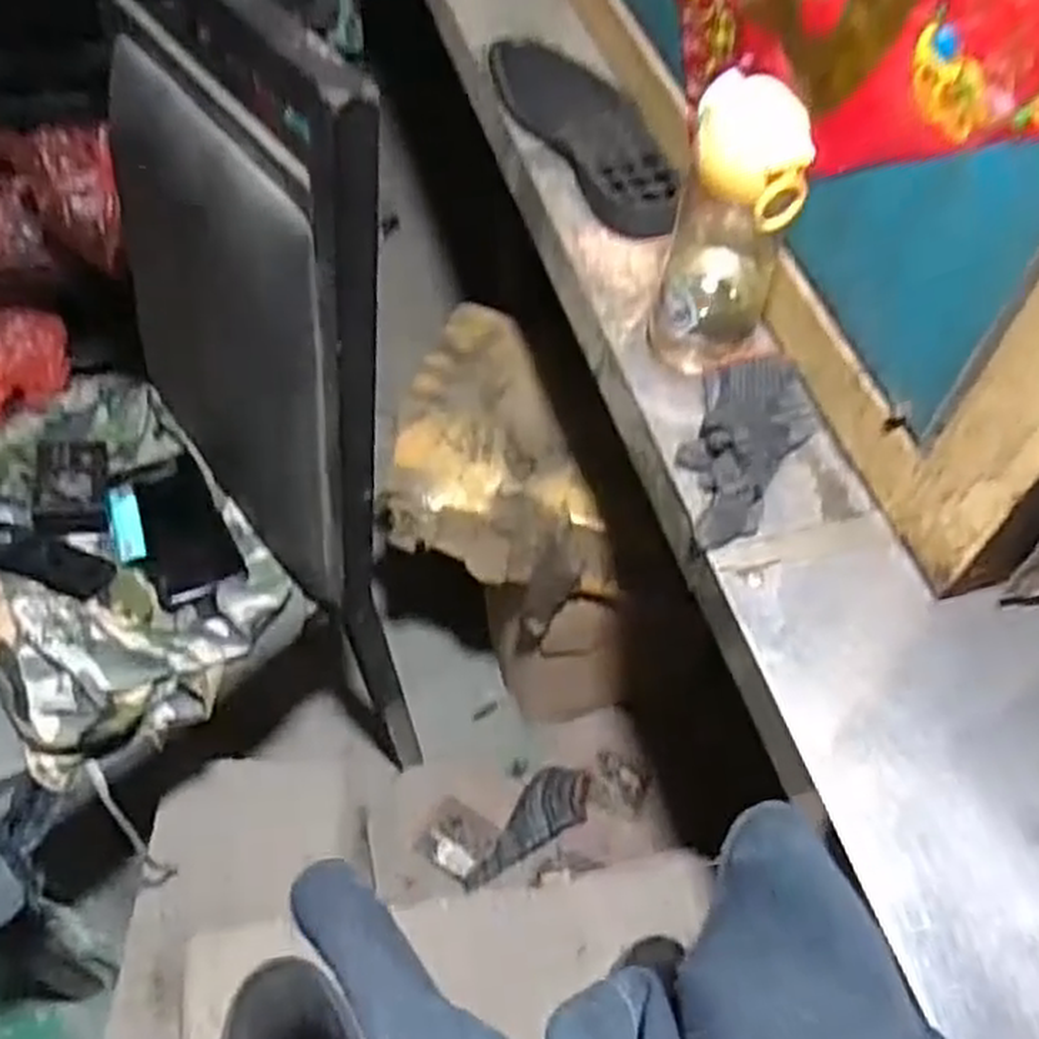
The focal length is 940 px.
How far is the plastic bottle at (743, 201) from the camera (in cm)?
62.1
